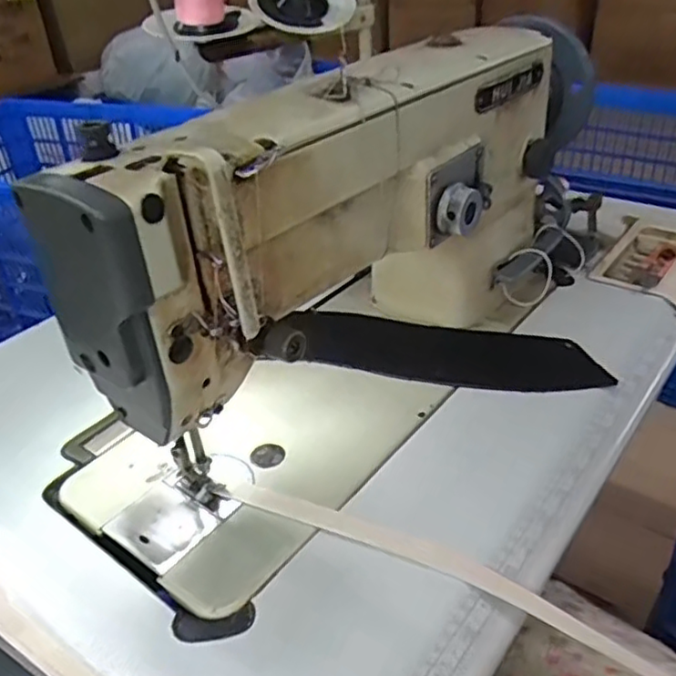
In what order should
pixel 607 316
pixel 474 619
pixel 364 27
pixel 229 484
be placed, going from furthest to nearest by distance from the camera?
pixel 364 27, pixel 607 316, pixel 229 484, pixel 474 619

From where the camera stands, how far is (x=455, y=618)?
36.5 cm

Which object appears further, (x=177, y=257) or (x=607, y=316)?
(x=607, y=316)

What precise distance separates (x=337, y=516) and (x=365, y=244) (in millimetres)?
182

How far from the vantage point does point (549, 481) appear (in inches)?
17.67

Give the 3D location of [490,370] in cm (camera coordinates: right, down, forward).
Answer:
(12.5, 2.7, 53.5)

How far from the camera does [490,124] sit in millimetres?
508

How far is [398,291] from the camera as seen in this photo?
59.8 centimetres

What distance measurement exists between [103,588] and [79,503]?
79 mm

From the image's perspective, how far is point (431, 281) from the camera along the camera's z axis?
1.865ft

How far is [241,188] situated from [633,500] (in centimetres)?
128.5

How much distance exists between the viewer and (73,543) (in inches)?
16.55

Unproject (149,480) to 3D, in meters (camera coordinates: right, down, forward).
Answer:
(-0.133, 0.101, 0.461)

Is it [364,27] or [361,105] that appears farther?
[364,27]

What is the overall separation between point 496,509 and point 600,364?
0.148 m

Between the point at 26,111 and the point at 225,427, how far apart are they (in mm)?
1376

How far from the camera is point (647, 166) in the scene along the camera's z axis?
2.130m

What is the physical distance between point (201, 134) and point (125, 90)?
2.134m

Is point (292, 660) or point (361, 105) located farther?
point (361, 105)

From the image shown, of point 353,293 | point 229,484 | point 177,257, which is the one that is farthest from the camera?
point 353,293

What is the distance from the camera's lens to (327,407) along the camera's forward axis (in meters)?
0.512

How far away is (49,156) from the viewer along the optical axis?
63.02 inches

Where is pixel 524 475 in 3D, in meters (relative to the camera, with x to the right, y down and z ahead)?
(0.140, 0.103, 0.491)
